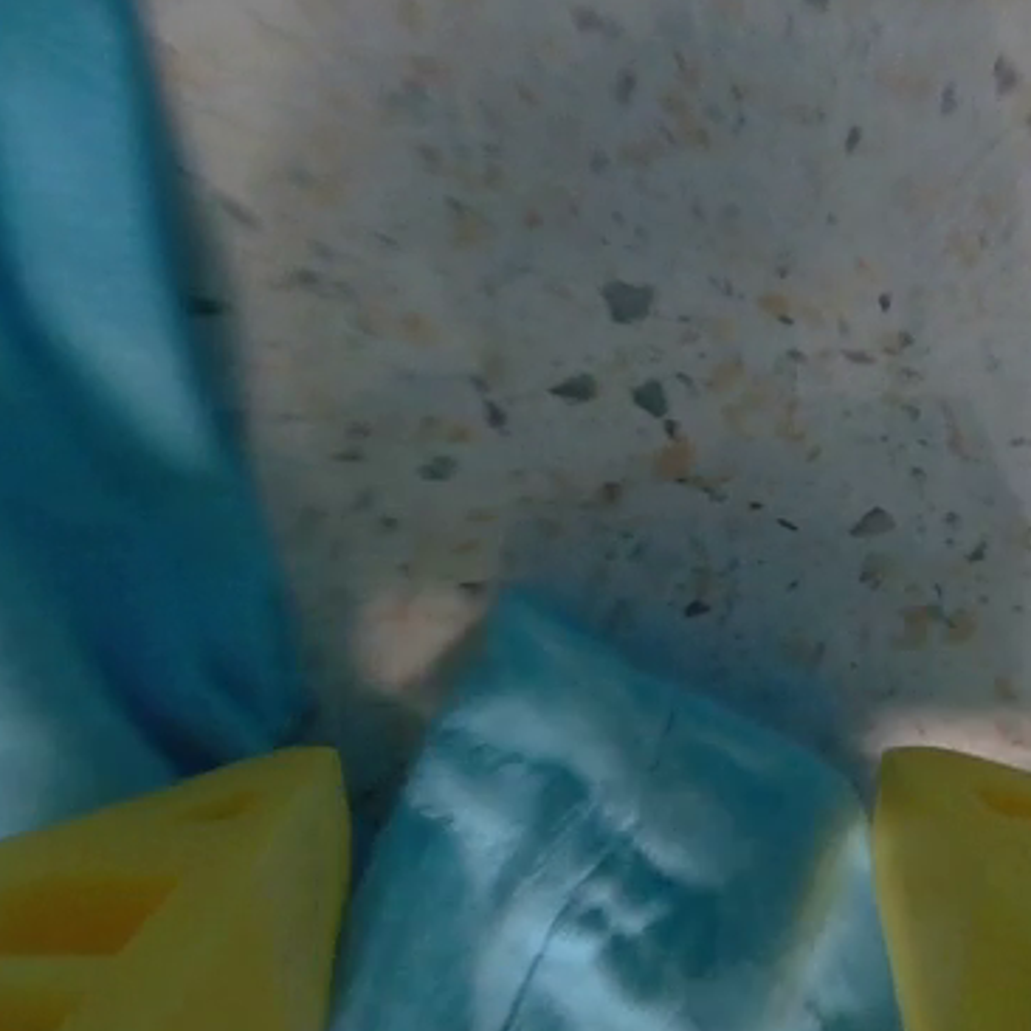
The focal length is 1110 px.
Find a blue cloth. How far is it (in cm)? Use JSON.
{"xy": [609, 871], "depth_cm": 9.0}
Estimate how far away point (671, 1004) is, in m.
0.09
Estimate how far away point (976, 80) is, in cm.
9.0
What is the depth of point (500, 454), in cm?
9.9
